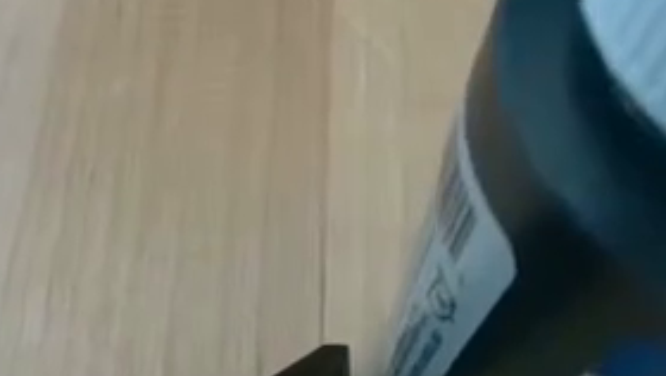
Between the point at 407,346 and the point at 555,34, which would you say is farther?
the point at 407,346

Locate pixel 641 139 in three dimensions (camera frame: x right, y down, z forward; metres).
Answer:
(0.019, -0.003, 0.045)

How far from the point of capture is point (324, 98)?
5.70 inches

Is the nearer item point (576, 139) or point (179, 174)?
point (576, 139)

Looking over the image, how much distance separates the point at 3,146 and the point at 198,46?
0.04m

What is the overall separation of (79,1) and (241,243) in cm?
5.9

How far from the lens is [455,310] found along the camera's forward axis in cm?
6.7

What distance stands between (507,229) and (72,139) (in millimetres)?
101

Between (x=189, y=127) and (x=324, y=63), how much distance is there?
0.03 m

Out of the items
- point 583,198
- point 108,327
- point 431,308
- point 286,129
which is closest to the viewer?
point 583,198

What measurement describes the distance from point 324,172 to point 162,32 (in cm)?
4.2

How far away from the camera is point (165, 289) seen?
0.12 metres

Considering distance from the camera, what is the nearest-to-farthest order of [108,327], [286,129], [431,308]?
[431,308] → [108,327] → [286,129]

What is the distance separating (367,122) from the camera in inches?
5.62

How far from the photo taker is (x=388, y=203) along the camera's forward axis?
13.4cm

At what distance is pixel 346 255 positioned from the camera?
12.9 cm

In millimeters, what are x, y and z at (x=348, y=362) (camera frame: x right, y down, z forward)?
(3, 27, 118)

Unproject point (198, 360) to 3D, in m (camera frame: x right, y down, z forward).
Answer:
(-0.020, 0.026, 0.118)

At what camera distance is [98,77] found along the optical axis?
143 mm

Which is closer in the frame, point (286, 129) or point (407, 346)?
point (407, 346)

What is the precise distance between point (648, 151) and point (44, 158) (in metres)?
0.11

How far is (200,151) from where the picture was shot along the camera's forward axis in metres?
0.14

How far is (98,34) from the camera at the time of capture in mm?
148
